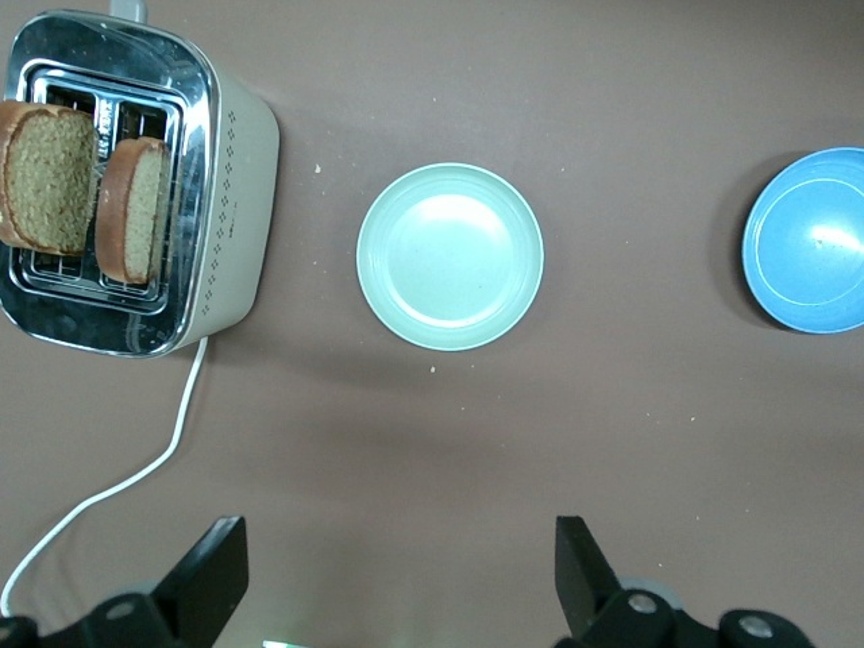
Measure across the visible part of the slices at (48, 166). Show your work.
Real size ≈ 10.4 cm
Edges: (48, 104), (48, 253)
Size in the image = 253 − 104 = 149 px
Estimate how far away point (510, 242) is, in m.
0.57
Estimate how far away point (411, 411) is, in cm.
61.1
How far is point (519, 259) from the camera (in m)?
0.57
